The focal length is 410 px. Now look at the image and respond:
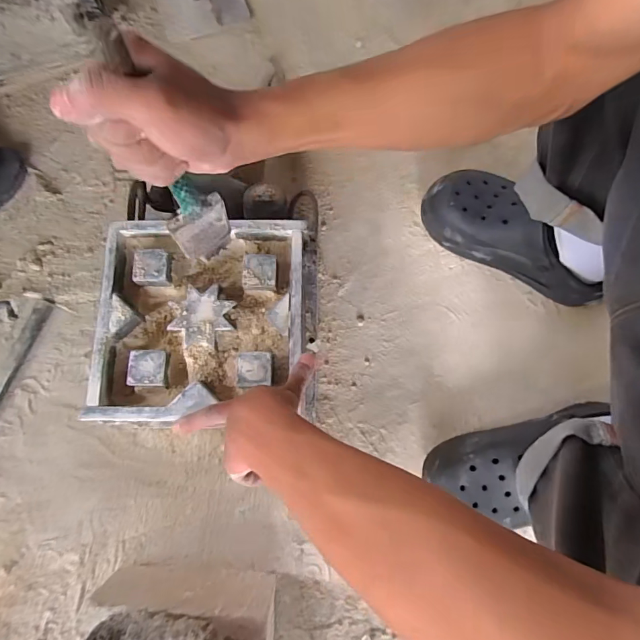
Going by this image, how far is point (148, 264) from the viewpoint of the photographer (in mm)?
464

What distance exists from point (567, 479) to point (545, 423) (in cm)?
13.7

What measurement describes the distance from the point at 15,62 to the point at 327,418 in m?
0.735

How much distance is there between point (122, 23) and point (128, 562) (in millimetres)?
823

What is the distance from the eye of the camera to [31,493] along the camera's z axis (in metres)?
0.535

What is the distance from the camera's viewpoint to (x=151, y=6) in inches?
27.19

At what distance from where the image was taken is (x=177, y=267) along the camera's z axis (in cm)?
48.4

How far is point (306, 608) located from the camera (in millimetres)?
515

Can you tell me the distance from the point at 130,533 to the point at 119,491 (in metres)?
0.055

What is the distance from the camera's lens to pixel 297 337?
44.6 cm

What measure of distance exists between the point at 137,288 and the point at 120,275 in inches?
0.96

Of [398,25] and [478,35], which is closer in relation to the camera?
[478,35]

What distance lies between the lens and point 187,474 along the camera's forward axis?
543mm

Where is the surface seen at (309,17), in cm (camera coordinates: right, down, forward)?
(-1.8, -51.9, 70.4)

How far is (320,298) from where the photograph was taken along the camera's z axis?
595 millimetres

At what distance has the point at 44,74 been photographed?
643 millimetres

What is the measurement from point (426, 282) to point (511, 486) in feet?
0.930

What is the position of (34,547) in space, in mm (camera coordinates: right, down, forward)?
(-363, 290, 522)

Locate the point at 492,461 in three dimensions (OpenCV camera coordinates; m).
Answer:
(0.199, 0.163, 0.473)

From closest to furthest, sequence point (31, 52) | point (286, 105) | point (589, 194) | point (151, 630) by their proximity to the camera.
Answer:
1. point (286, 105)
2. point (151, 630)
3. point (589, 194)
4. point (31, 52)

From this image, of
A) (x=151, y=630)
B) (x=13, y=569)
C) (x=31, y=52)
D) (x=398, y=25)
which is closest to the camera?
(x=151, y=630)

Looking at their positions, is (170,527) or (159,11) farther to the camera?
(159,11)

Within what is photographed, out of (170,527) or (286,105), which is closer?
(286,105)
